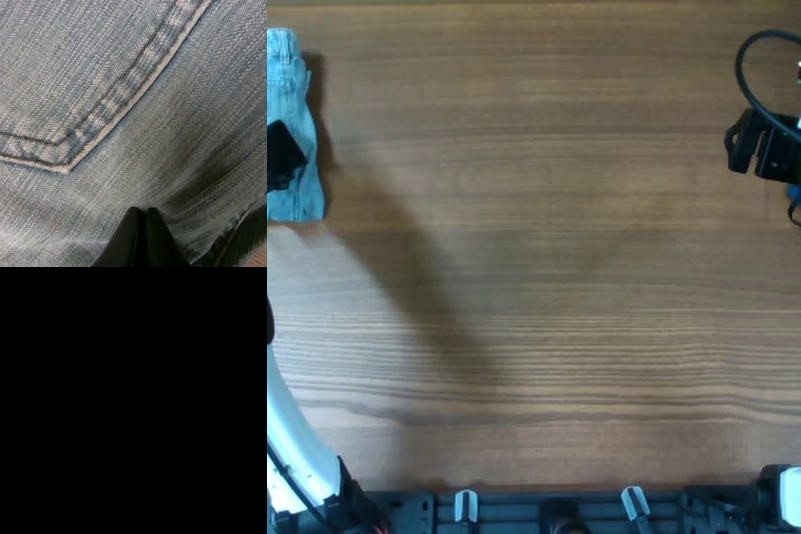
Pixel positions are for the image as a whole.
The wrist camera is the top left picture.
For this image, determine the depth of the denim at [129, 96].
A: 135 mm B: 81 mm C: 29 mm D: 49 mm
B
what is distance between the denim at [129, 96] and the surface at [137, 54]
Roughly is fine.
14 mm
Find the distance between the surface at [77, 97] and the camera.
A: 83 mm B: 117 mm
A
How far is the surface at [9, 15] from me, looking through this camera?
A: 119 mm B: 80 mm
B
